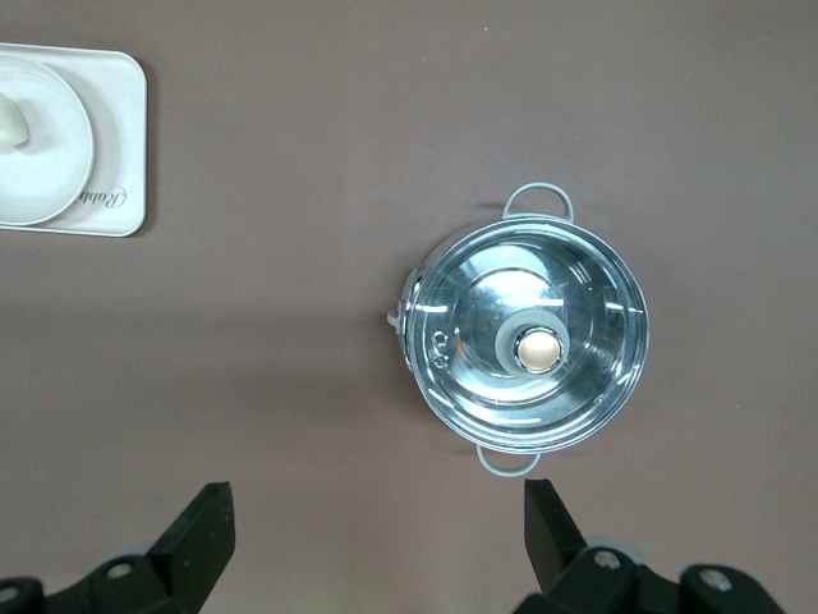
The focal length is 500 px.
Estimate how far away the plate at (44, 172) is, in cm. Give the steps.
Physical size ≈ 18.2 cm
Opposite edges: (47, 67), (47, 219)
Size in the image = 219 − 67 = 152 px
Depth = focal length × physical size ÷ size in the image = 500 × 18.2 ÷ 152 = 59.9 cm
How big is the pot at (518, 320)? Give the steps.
Physical size ≈ 25.2 cm
Opposite edges: (456, 234), (595, 432)
Size in the image = √((595 − 456)² + (432 − 234)²) = 242 px
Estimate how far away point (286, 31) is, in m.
0.59
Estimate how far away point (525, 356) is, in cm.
44.1
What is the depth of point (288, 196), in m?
0.62
